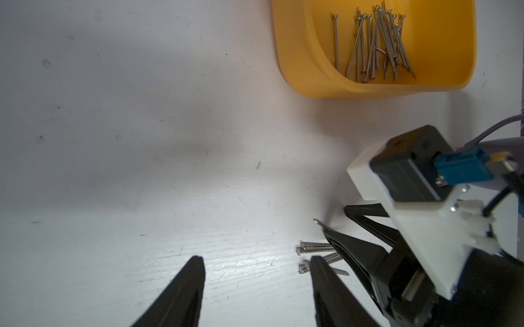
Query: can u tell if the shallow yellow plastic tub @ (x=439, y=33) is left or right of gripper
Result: My answer: right.
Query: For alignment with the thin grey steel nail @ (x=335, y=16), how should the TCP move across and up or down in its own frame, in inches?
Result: 3.5 inches right and 5.2 inches up in the end effector's frame.
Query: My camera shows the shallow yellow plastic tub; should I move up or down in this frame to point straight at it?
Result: It's up.
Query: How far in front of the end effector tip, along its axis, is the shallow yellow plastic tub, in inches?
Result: Roughly 8.5 inches.
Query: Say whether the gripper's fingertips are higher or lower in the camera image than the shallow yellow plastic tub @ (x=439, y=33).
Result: The gripper's fingertips are lower in the camera image.
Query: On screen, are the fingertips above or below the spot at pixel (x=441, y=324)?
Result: The fingertips appear above the spot at pixel (x=441, y=324) in the 2D image.
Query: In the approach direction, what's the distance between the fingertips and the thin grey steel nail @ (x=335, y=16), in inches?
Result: The thin grey steel nail @ (x=335, y=16) is 7.7 inches ahead.
